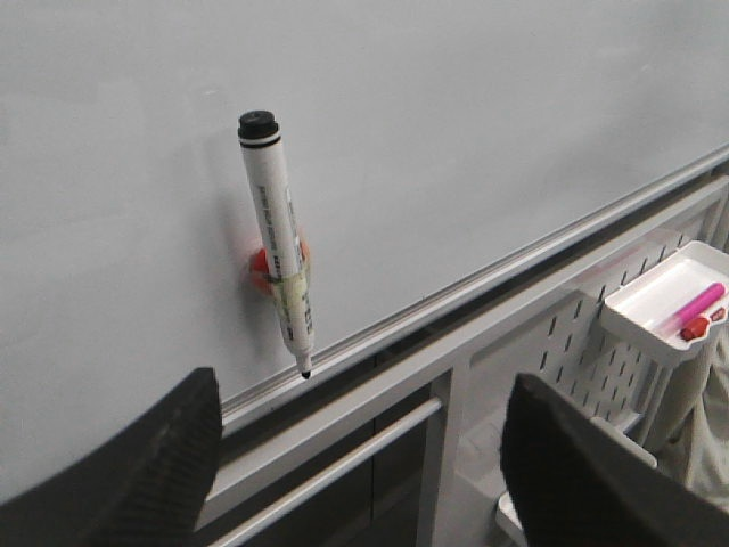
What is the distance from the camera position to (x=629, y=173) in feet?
1.54

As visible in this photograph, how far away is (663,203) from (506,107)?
0.33m

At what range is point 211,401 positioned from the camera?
0.340 ft

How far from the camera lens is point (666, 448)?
1.02 metres

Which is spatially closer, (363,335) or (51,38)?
(51,38)

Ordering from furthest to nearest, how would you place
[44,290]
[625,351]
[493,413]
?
[625,351] → [493,413] → [44,290]

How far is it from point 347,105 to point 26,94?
0.407 feet

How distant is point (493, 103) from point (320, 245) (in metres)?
0.13

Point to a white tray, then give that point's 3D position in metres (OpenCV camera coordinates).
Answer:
[666,301], at (0.316, 0.054, 0.595)

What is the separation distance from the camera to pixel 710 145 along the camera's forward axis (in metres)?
0.56

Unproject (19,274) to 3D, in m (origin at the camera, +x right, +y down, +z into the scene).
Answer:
(-0.116, 0.008, 0.191)

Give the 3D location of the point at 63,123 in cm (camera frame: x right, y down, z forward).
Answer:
(-9.6, -4.0, 18.0)

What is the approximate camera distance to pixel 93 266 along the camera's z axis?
0.21 meters

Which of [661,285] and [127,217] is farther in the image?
[661,285]

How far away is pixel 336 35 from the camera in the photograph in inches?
9.07

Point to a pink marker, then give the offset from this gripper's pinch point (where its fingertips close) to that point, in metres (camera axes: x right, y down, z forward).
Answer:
(689, 311), offset (0.332, 0.030, 0.464)

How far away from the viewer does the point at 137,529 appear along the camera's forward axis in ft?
0.24

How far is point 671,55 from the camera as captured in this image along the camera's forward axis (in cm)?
42.6

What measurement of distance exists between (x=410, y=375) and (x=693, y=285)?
0.42m
